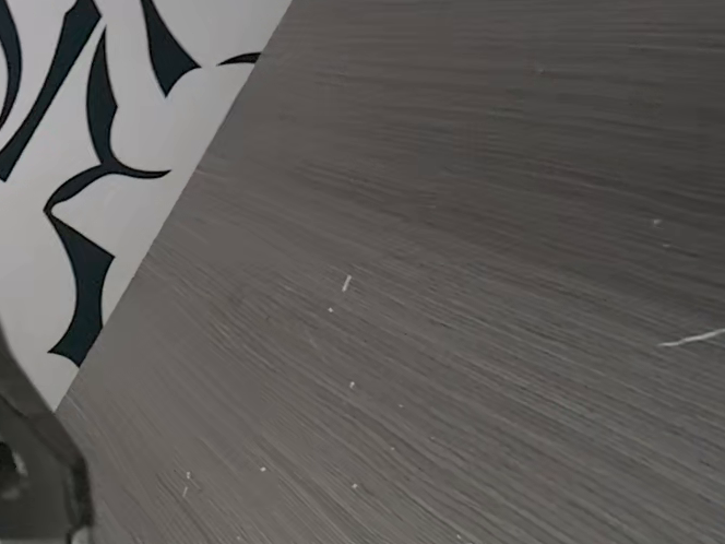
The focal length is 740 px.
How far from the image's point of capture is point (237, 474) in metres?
0.464

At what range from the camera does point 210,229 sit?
613mm

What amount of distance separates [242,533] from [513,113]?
0.890ft

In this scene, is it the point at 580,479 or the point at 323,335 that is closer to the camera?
the point at 580,479

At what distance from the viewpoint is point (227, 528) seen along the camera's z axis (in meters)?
0.447

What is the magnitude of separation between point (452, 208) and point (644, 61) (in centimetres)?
10.3

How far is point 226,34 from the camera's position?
2.411 ft

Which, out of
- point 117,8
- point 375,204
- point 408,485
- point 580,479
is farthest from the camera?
point 117,8

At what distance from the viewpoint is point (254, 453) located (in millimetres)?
464

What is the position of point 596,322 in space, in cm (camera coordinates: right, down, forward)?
(9.5, 2.4, 38.3)

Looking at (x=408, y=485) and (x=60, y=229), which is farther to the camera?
(x=60, y=229)

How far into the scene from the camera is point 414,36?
562mm

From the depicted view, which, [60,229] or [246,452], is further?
[60,229]

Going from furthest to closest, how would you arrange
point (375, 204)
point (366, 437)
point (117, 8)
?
1. point (117, 8)
2. point (375, 204)
3. point (366, 437)

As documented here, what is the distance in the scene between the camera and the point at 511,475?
368mm

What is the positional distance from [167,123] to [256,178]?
0.169 m

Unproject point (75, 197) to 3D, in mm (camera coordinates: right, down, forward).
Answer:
(-270, -72, 676)

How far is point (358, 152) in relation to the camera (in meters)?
0.541

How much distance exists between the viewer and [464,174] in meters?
0.475

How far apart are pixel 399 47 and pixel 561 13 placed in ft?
0.373

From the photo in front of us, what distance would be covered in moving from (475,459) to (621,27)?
22.2 centimetres

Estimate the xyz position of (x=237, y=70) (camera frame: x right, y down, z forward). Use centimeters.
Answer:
(-12.6, -18.5, 75.2)

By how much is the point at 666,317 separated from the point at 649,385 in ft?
0.095
